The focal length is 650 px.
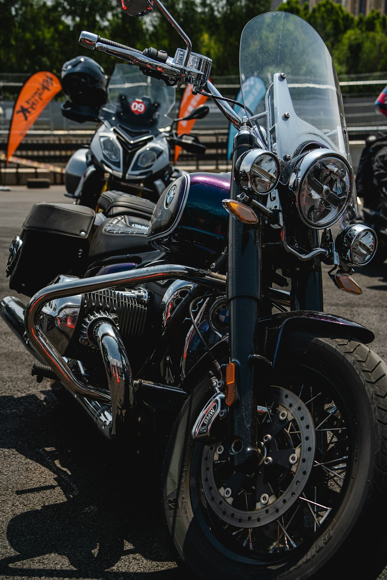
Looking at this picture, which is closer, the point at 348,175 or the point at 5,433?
the point at 348,175

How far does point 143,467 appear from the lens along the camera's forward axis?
292 cm

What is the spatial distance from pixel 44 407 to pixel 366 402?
7.52 feet

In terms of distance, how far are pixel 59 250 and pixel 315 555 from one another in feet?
6.89

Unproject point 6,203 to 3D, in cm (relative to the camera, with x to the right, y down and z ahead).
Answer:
(-366, -169, 1268)

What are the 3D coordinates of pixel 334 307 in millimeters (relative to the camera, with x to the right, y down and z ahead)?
(1273, 156, 5848)

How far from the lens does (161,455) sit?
103 inches

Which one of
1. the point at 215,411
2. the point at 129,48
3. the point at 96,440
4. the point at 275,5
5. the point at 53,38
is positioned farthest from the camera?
the point at 53,38

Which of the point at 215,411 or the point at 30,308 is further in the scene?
the point at 30,308

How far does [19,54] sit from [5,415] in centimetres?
6112

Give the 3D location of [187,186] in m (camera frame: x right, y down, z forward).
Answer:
(-0.02, -0.40, 2.47)

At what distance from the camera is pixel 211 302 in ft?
7.93

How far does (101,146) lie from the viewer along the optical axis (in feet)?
18.7

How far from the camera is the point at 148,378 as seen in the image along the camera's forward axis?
2.70m

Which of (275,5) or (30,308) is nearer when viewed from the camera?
(30,308)

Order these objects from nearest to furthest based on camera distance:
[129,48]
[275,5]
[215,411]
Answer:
1. [215,411]
2. [129,48]
3. [275,5]

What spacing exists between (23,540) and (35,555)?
0.39ft

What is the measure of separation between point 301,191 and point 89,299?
41.5 inches

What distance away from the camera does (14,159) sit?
17.9 metres

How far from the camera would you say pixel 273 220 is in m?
2.14

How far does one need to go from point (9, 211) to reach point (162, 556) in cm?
1010

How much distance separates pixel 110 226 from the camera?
3191 millimetres

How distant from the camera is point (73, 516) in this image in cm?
249
